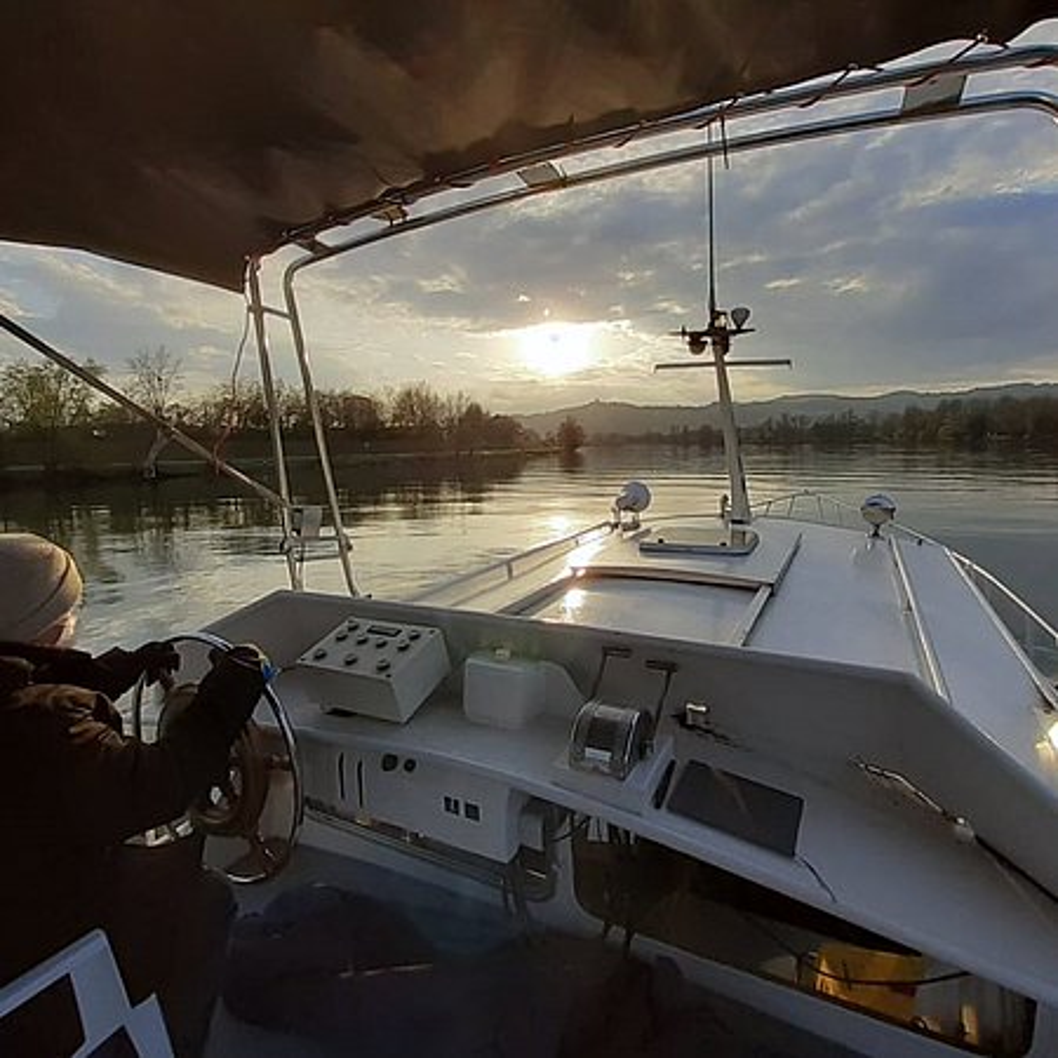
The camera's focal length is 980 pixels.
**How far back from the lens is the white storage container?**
6.9ft.

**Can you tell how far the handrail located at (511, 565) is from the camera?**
12.5ft.

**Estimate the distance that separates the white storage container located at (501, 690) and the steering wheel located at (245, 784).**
1.8ft.

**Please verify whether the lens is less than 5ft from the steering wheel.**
No.

